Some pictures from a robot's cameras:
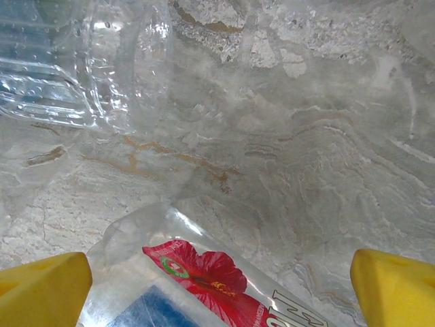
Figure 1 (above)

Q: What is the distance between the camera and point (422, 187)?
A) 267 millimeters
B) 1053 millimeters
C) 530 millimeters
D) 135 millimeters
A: D
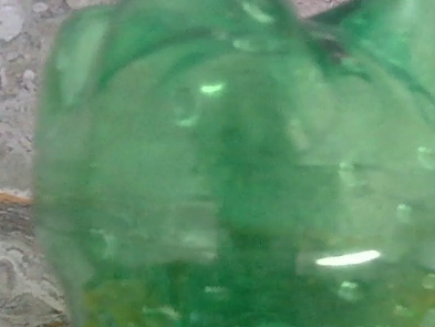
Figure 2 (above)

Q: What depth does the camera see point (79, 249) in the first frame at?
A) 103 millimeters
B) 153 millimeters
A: B
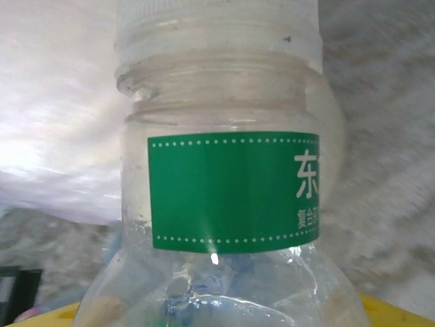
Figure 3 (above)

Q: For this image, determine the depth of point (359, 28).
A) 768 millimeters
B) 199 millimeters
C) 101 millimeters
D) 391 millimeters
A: D
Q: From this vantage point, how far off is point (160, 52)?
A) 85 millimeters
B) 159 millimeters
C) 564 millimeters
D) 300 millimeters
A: A
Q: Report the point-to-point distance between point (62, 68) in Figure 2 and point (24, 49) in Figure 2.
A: 9 millimeters
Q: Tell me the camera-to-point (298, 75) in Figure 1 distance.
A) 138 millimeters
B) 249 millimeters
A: A
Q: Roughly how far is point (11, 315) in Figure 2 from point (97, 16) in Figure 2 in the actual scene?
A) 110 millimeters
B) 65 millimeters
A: B
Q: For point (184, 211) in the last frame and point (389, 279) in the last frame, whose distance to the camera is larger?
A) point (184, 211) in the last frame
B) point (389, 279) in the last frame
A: B
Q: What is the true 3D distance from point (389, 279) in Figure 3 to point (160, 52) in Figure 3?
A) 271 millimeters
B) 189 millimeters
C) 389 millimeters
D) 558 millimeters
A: A
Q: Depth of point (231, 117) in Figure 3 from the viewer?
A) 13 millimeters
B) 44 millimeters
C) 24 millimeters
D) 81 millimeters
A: D
